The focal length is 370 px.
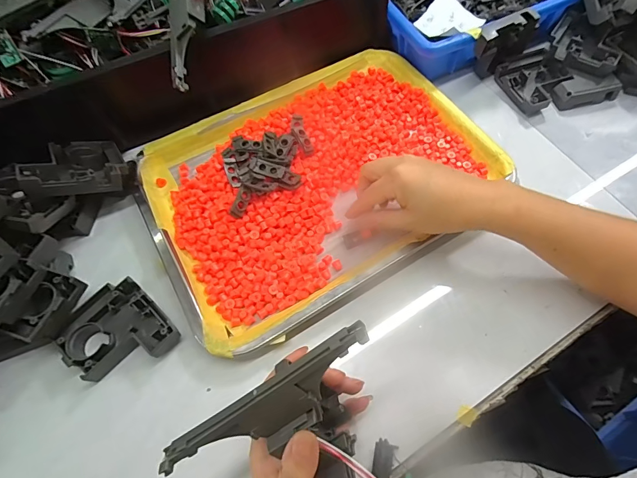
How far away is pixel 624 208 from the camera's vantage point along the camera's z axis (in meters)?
0.361

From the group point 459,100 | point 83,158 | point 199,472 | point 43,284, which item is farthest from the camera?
point 459,100

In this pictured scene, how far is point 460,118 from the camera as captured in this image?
1.339 feet

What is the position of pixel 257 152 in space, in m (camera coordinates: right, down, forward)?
(-0.061, -0.090, 0.396)

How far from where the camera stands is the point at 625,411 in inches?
24.55

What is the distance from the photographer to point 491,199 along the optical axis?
11.20 inches

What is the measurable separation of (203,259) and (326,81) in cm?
26.4

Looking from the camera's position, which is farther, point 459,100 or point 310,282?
point 459,100

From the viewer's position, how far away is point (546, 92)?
42.5cm

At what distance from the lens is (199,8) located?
35.4cm

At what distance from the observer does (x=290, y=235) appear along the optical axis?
0.374 metres

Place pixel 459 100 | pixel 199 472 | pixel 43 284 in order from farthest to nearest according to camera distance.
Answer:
pixel 459 100 > pixel 43 284 > pixel 199 472

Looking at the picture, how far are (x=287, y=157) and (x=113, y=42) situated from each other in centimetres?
21.0

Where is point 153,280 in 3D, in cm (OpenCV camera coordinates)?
(-15.8, 4.0, 38.1)

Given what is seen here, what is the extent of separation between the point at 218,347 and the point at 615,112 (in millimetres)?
519

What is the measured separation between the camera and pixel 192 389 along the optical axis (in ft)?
1.074

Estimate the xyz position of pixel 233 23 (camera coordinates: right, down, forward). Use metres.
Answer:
(-0.085, -0.221, 0.393)

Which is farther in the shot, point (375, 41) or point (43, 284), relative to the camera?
point (375, 41)

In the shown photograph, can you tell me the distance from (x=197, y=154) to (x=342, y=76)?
0.657ft

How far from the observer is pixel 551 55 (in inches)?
17.32

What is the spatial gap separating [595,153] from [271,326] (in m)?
0.405

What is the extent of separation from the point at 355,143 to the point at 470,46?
0.610ft

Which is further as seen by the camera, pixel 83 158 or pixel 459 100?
pixel 459 100
